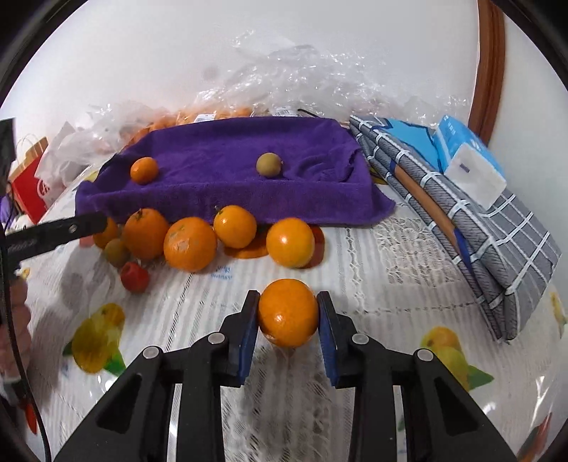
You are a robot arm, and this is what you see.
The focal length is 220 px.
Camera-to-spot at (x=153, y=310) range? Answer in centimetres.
13.1 cm

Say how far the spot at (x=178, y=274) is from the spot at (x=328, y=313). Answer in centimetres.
11.9 cm

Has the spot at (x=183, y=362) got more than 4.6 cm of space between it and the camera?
yes

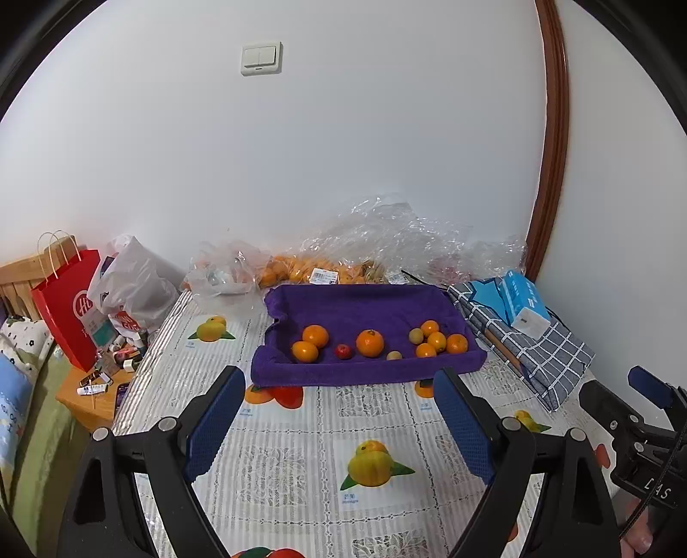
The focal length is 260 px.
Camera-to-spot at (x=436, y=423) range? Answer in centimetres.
31.3 cm

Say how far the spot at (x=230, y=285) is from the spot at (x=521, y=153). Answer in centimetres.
80.9 cm

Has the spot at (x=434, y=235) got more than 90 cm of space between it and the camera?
no

